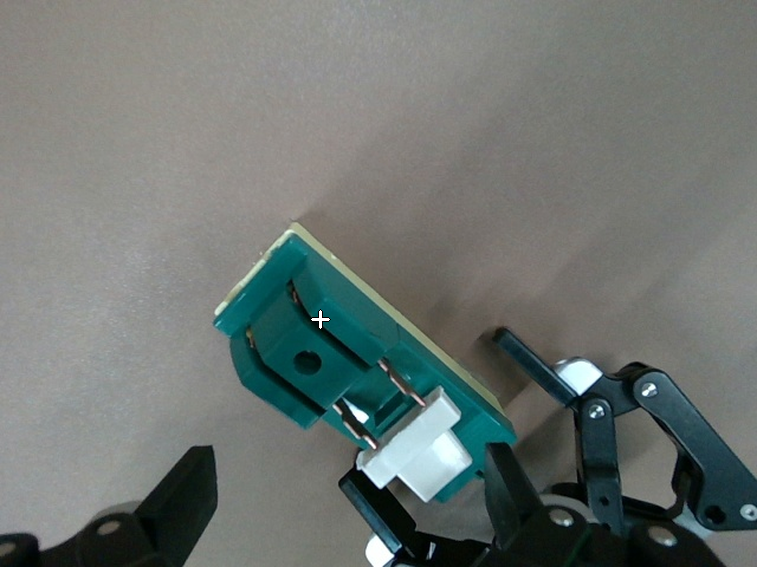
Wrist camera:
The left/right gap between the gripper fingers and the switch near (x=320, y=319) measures 0.8 cm to the left.
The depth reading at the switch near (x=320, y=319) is 14.0 cm.
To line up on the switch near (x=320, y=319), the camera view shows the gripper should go up.
